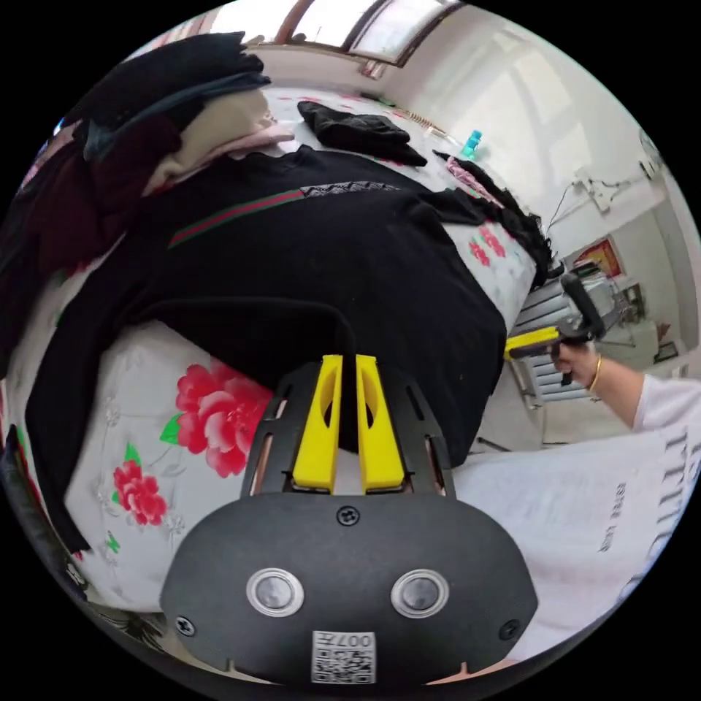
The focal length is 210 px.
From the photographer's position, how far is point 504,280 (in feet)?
1.64

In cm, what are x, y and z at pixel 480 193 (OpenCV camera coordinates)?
(61.3, -78.4, 68.9)

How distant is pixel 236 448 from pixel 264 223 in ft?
1.02

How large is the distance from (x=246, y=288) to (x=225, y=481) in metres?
0.23

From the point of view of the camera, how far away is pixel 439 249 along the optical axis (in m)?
0.37

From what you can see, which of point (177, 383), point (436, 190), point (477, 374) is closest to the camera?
point (177, 383)

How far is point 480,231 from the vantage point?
54.3 cm

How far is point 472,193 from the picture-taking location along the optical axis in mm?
658

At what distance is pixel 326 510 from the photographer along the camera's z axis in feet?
0.15

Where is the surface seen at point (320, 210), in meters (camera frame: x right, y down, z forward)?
(-0.056, -0.252, 0.302)

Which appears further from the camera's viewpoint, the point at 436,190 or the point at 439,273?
the point at 436,190

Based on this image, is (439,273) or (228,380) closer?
(228,380)

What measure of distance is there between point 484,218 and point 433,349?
70.4 cm

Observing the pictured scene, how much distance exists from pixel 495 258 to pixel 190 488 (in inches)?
34.43

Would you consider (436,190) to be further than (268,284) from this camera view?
Yes

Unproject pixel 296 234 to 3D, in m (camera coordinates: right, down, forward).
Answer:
(-0.085, -0.185, 0.273)

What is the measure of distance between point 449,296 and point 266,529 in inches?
15.08

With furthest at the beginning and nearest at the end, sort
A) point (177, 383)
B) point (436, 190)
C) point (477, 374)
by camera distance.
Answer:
point (436, 190)
point (477, 374)
point (177, 383)

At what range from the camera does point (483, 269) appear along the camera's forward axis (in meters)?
0.46

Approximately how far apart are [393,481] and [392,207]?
46.5 centimetres

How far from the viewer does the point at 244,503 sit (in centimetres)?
4.6

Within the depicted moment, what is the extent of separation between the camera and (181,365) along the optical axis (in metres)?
0.19

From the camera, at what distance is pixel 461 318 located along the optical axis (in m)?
0.33
